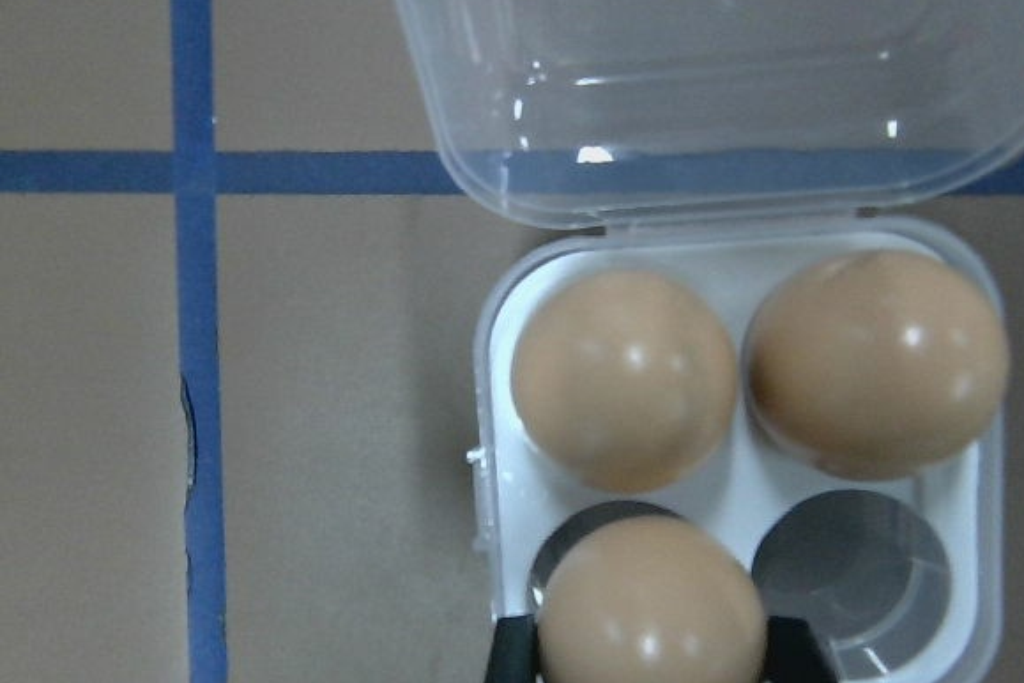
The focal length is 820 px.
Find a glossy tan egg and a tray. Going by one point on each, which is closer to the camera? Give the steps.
Glossy tan egg: pixel (653, 641), depth ≈ 13.0 cm
Tray: pixel (964, 563), depth ≈ 16.7 cm
Comparison: 13.0 < 16.7
Closer: glossy tan egg
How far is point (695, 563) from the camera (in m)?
0.14
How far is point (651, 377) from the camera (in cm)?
13.7
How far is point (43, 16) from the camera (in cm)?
19.1
